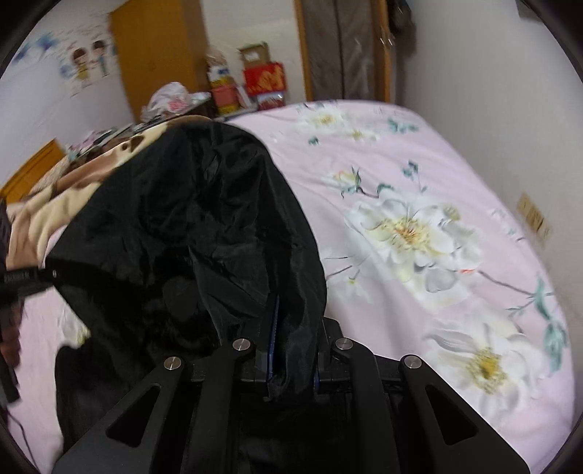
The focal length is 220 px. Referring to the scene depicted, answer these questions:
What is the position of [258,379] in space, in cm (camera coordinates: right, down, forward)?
(-1.0, 4.3, 6.2)

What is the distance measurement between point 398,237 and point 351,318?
12.6 cm

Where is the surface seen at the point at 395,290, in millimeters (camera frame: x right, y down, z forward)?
(120, 51, 226)

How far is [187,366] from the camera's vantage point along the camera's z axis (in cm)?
6.5

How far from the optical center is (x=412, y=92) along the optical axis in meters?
1.403

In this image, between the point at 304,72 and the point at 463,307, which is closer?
the point at 463,307

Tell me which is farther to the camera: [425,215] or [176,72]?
[176,72]

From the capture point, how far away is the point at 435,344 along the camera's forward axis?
17.1cm

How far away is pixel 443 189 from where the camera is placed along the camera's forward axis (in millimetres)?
303

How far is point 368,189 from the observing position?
351mm

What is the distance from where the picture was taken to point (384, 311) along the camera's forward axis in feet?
0.720

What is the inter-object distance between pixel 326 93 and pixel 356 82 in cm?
39.5

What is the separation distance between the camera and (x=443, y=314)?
18.7 cm

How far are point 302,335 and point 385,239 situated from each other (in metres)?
0.232

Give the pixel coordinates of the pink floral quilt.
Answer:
(419, 233)

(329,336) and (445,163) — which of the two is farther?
(445,163)

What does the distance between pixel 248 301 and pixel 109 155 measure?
878mm

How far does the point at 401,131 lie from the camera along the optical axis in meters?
0.487
